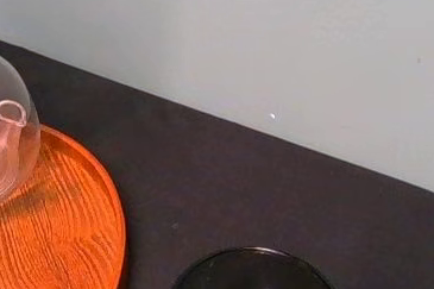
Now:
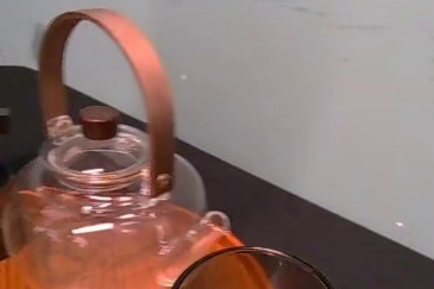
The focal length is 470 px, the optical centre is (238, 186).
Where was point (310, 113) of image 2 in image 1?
[166, 2]
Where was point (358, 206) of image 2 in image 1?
[230, 102]
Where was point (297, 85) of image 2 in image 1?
out of view
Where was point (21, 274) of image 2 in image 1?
out of view
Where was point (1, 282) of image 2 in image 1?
out of view
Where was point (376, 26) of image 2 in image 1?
out of view
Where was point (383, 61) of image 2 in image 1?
out of view
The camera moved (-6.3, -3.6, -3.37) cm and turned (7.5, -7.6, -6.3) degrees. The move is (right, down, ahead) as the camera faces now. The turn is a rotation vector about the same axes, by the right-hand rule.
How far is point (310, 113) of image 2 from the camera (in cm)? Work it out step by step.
Same point in image 1: (166, 2)
Lens distortion: small
Corrected for the turn = (166, 2) rotated by (-7.5, 7.6, 6.3) degrees = (247, 68)
Shift in x = 247 − 310 = -63 px
Pixels from centre = 247 − 238 = 9 px
Depth = (focal length × move right − pixels from centre × move ahead) ÷ shift = (470 × (-6.3) − 9 × (-3.37)) ÷ (-63) = (-2961 − (-30.33)) ÷ (-63) = -2930.67 ÷ (-63) = 46.5 cm
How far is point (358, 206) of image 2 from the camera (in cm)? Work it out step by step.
Same point in image 1: (230, 102)
Lens distortion: small
Corrected for the turn = (230, 102) rotated by (-7.5, 7.6, 6.3) degrees = (298, 167)
Shift in x = 298 − 358 = -60 px
Pixels from centre = 298 − 238 = 60 px
Depth = (focal length × move right − pixels from centre × move ahead) ÷ shift = (470 × (-6.3) − 60 × (-3.37)) ÷ (-60) = (-2961 − (-202.2)) ÷ (-60) = -2758.8 ÷ (-60) = 46.0 cm
